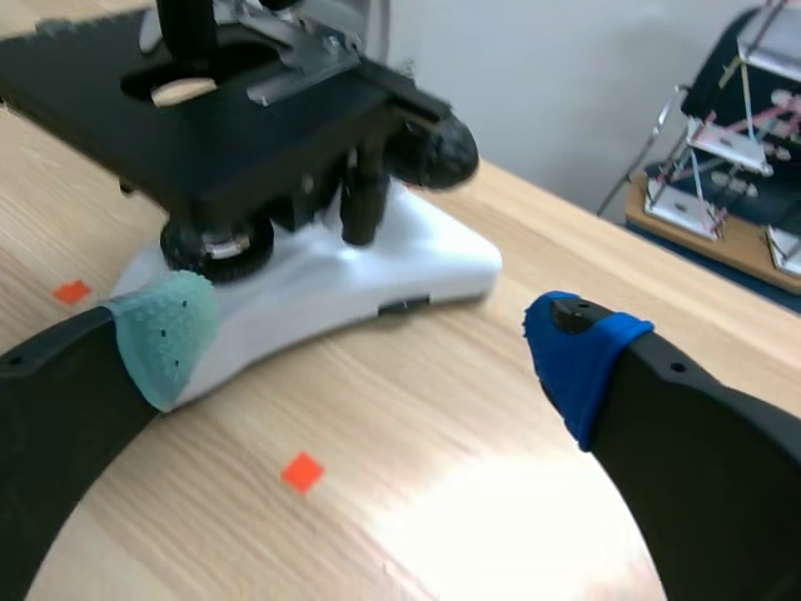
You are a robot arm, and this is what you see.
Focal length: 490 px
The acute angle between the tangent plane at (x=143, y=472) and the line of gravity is 90°.
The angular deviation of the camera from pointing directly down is 42°.
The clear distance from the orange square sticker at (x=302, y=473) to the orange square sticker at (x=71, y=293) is 20 cm.
